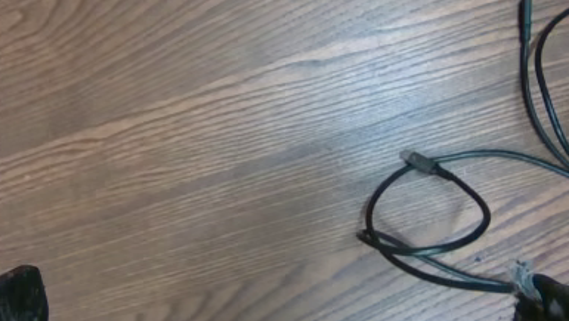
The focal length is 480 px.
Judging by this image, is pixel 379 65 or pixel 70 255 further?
pixel 70 255

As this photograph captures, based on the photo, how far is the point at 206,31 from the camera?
0.404 m

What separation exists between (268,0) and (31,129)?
0.773 ft

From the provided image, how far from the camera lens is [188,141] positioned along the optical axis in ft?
1.333

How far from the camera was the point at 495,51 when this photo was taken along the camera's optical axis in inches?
14.94

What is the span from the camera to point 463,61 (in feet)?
1.254

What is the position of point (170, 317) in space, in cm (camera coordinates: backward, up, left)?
(-41.0, -13.0, 9.5)

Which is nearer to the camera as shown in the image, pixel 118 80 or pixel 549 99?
pixel 549 99

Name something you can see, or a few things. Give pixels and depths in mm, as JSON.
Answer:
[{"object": "plug", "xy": [418, 163], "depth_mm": 384}]

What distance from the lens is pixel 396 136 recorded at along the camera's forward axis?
1.275ft

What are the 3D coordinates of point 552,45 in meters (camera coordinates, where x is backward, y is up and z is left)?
(-0.375, 0.092, -0.214)

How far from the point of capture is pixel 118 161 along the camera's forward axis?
1.355 ft

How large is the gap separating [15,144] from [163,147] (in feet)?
0.443

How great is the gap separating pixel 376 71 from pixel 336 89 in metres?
0.036

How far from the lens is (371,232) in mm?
390

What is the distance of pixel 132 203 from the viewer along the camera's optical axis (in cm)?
41.2

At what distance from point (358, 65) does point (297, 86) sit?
53 millimetres

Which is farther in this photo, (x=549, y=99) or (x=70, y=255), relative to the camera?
(x=70, y=255)
